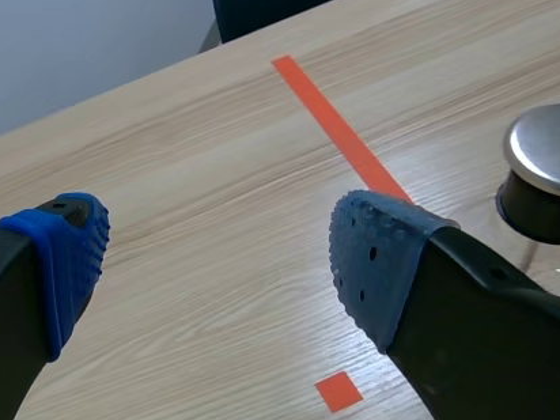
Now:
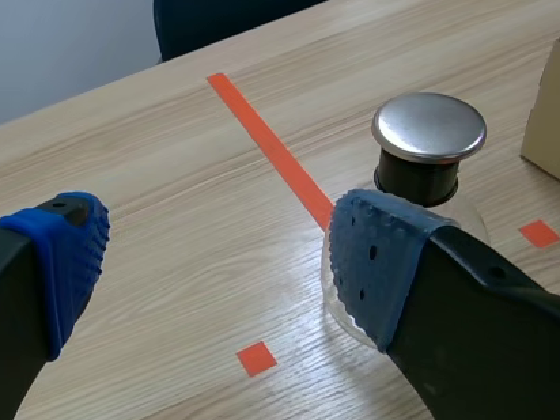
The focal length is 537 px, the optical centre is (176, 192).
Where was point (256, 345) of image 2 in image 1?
[337, 376]
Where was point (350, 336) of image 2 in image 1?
hidden
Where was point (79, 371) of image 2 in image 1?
[141, 395]
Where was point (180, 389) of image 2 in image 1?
out of view
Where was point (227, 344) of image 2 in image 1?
[305, 373]
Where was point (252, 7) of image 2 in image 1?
out of view
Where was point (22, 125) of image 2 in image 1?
[74, 115]
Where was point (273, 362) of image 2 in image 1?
[359, 396]
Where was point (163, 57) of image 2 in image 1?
[223, 39]
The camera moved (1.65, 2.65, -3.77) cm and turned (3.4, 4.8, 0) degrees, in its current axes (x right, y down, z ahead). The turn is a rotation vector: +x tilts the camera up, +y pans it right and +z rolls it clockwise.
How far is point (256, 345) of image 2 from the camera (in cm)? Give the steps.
In image 1: (337, 376)
Lens distortion: small
Corrected for the turn = (337, 376) rotated by (-3.4, -4.8, 0) degrees = (292, 408)
Disparity in y = 408 - 345 = 63 px
Pixels from centre = 408 - 192 = 216 px
Depth = (focal length * move down - pixels from centre * move ahead) / disparity = (537 * 2.65 - 216 * (-3.77)) / 63 = (1423.05 - (-814.32)) / 63 = 2237.37 / 63 = 35.5 cm
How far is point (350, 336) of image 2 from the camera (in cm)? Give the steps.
In image 1: hidden, so can't triangulate
Estimated depth ≈ 34.5 cm
